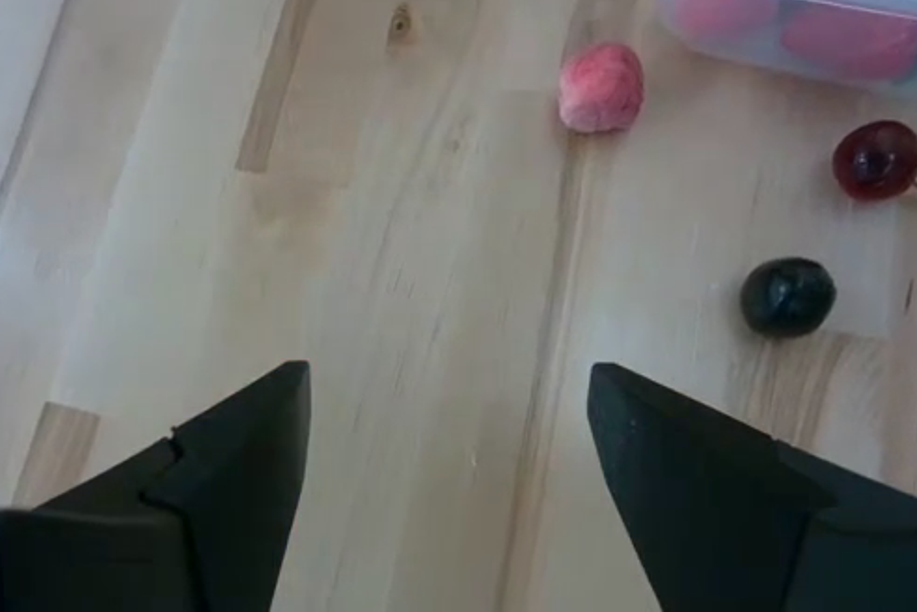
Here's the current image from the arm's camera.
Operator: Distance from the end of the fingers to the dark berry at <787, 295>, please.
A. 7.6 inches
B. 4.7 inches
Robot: B.
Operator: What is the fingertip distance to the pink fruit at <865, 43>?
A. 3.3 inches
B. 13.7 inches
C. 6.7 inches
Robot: C.
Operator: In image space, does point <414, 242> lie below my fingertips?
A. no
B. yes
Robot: A.
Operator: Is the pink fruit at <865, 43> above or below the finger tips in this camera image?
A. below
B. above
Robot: B.
